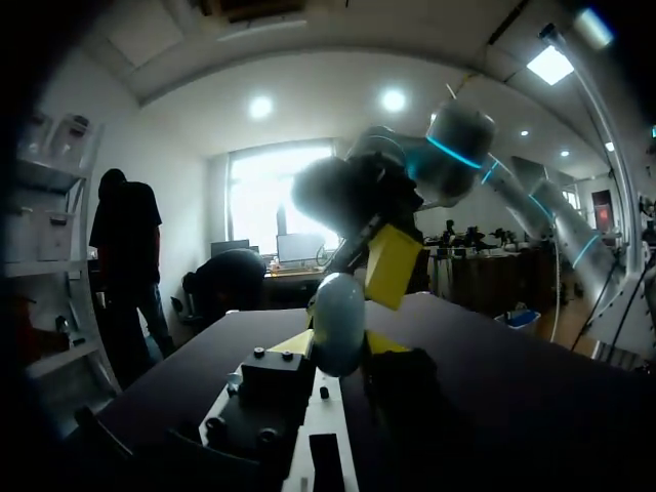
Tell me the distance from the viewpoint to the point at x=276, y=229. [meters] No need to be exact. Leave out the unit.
2.74

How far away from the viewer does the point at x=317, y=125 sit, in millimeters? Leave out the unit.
2367

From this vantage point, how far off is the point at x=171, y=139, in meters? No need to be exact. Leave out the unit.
1.66

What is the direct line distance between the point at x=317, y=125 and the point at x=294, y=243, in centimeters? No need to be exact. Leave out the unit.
150

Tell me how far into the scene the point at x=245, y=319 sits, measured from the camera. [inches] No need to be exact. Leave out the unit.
23

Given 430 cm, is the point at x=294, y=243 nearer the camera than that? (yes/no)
yes

